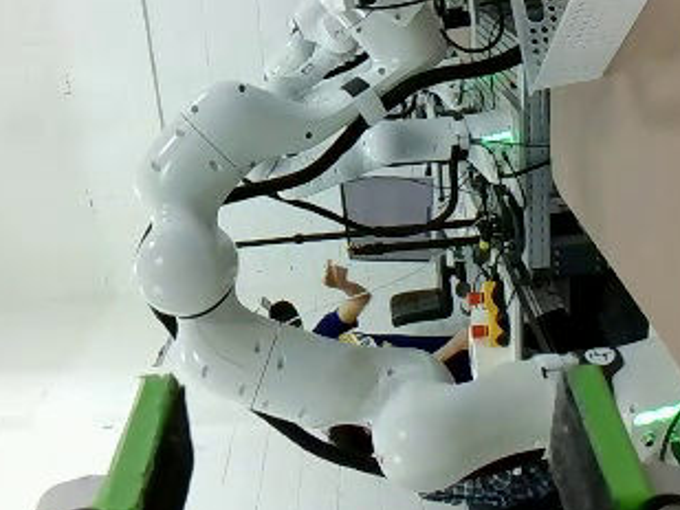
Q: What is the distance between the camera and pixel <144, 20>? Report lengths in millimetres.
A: 4021 millimetres
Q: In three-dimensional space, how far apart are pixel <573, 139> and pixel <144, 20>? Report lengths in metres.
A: 3.567 metres
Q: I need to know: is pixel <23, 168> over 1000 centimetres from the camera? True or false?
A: false
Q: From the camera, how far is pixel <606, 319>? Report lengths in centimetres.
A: 246.7 centimetres
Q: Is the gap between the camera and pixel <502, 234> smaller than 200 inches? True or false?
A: true
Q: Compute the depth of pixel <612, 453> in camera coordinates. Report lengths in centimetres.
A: 11.2 centimetres
